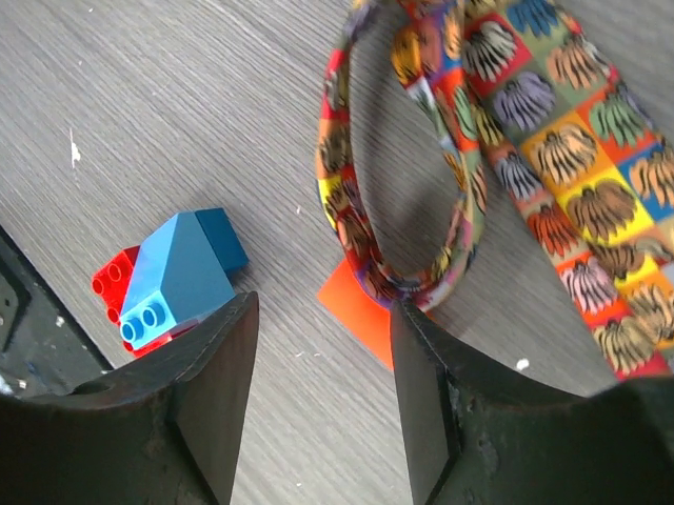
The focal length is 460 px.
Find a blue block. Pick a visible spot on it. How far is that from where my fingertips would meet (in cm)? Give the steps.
Where the fingertips would meet: pixel (320, 305), depth ≈ 14.9 cm
Blue block: pixel (180, 286), depth ≈ 18.9 cm
Ahead = object depth - fingertip depth = 18.9 - 14.9 = 4.0 cm
Right of the fingertips ≈ -5.9 cm
Down from the fingertips ≈ -0.3 cm
Total distance = √(ahead² + right² + down²) = √(4.0² + (-5.9)² + (-0.3)²) = 7.1 cm
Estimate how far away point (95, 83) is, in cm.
26.4
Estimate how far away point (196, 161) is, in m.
0.24
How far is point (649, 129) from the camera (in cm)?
13.6
